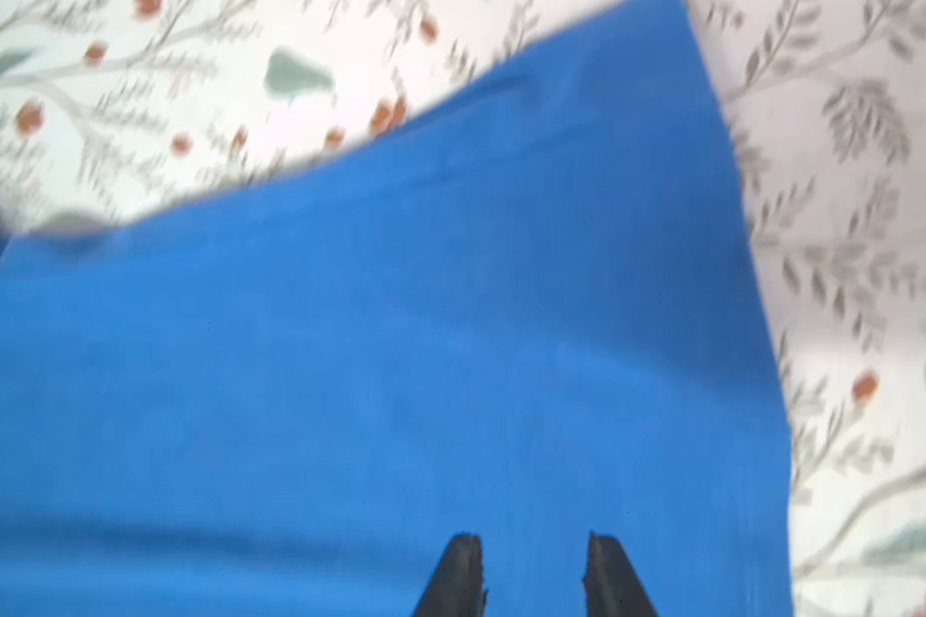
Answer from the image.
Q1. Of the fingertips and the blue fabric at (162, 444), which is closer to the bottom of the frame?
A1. the fingertips

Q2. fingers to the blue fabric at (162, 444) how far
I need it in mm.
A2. 184 mm

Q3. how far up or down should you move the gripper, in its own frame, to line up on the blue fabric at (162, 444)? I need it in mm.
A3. 60 mm down

